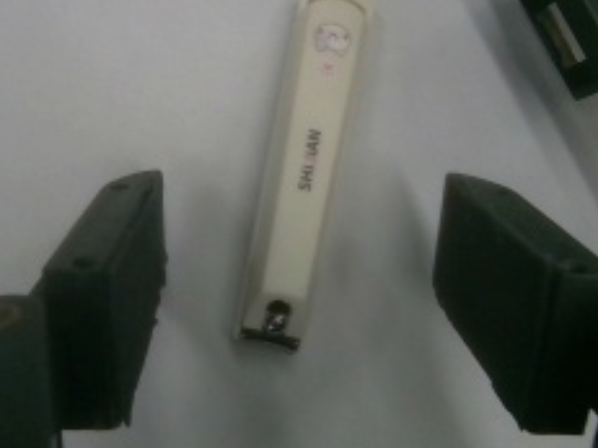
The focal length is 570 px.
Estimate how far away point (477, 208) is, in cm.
8.1
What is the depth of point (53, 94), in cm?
11.4
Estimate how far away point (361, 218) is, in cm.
11.4
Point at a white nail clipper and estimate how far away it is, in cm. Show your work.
Location: (332, 14)
Opposite edges: (268, 161), (334, 175)
Size in pixels = √((334 − 268)² + (175 − 161)²) = 67 px
Physical size ≈ 1.3 cm
Depth = focal length × physical size ÷ size in pixels = 570 × 1.3 ÷ 67 = 11.1 cm
